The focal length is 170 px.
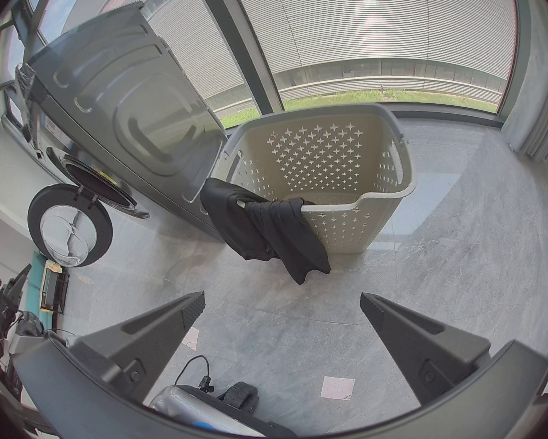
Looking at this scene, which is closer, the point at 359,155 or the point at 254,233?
the point at 254,233

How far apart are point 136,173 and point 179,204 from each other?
153mm

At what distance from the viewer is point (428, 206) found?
45.9 centimetres

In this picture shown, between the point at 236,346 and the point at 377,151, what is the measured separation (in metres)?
0.728

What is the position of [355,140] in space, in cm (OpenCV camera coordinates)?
(20.9, -20.2, 37.4)

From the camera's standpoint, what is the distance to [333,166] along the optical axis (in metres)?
0.489

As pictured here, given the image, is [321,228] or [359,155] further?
[359,155]

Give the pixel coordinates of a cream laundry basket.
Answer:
[401,157]

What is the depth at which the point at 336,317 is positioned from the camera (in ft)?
1.438

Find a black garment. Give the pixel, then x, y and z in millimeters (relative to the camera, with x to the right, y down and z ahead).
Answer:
(271, 230), at (-4, 20, 312)

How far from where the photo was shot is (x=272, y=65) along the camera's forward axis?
2.101 feet

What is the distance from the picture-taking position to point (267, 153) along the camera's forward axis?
0.484m

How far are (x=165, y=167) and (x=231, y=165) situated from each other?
0.625ft

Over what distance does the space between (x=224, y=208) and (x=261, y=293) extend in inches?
14.70

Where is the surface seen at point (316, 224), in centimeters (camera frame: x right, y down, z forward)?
(7.8, 0.9, 30.5)

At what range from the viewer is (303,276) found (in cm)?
49.1

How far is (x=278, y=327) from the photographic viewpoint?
1.577 ft

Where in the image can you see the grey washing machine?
[130,99]

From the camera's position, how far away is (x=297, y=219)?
26.8 centimetres
